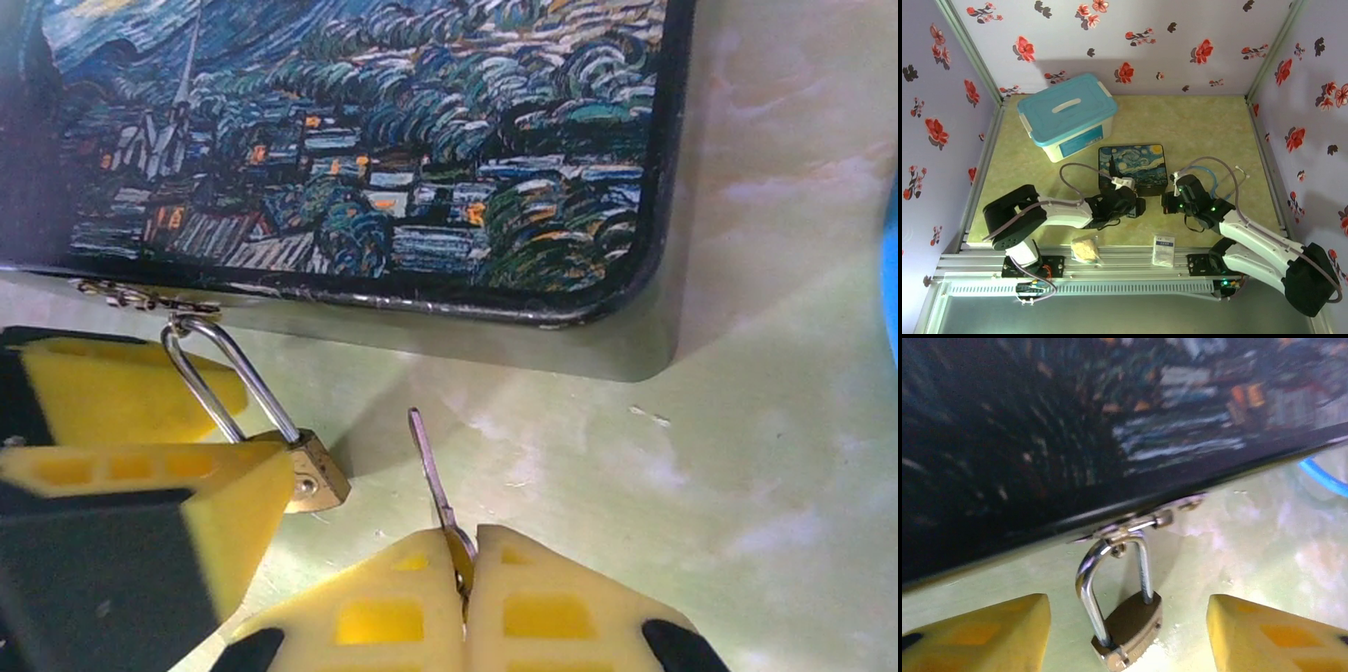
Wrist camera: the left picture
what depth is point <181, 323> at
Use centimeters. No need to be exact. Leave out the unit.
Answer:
15
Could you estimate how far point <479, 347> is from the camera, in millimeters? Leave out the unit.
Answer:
131
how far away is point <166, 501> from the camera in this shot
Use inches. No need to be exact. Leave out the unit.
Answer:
4
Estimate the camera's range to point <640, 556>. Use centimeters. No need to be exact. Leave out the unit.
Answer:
15
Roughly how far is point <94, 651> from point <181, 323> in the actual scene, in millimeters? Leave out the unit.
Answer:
76
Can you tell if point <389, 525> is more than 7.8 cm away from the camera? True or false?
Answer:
True.
